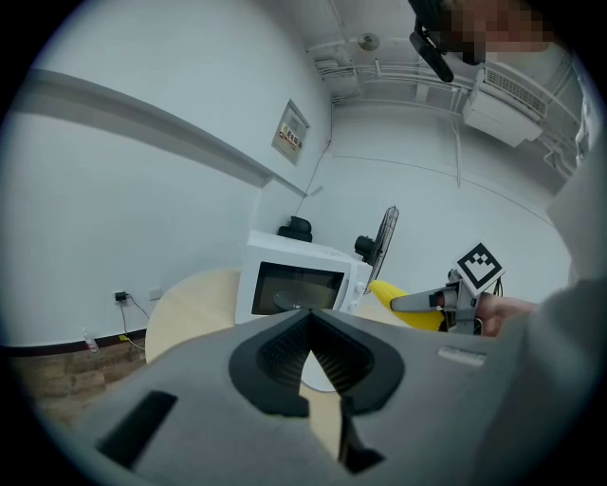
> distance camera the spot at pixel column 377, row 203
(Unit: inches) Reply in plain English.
The spot at pixel column 377, row 203 sits 61.8 inches from the camera.
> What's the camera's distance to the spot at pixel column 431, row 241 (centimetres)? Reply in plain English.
In camera coordinates, the spot at pixel column 431, row 241 has a depth of 129.8 centimetres.
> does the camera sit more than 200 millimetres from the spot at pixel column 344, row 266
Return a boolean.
True
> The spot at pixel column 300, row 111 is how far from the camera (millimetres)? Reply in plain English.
The spot at pixel column 300, row 111 sits 1240 millimetres from the camera.
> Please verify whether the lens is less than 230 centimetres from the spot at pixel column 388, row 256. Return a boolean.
True
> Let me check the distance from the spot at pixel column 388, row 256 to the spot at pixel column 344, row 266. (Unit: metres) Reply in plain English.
The Euclidean distance from the spot at pixel column 388, row 256 to the spot at pixel column 344, row 266 measures 1.330 metres.
